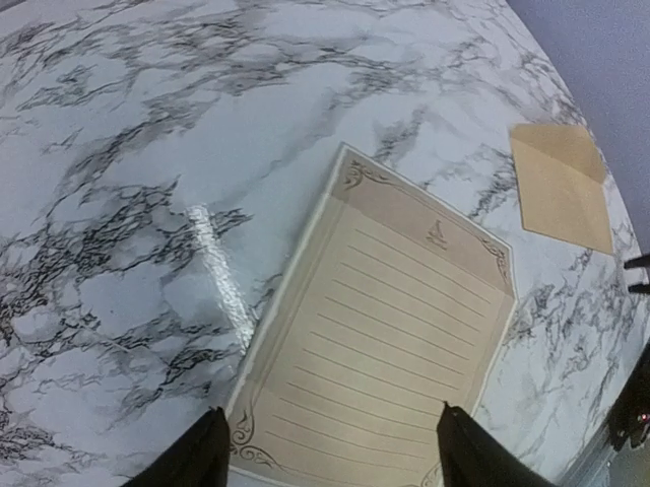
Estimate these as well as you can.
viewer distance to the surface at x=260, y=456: 19.1 centimetres
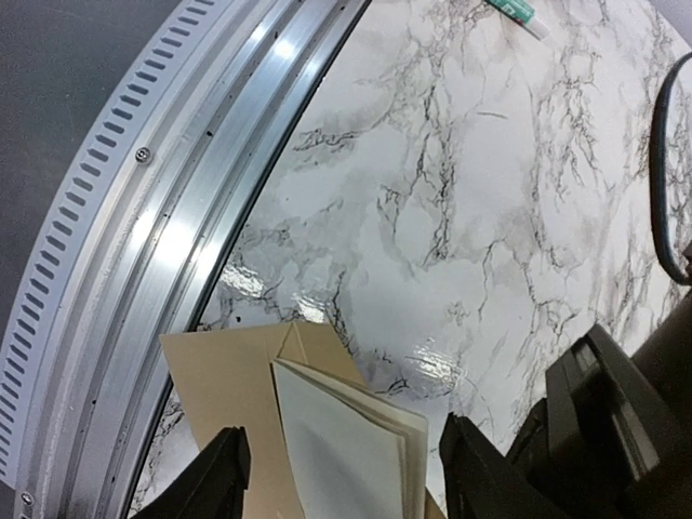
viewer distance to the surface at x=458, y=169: 24.3 centimetres
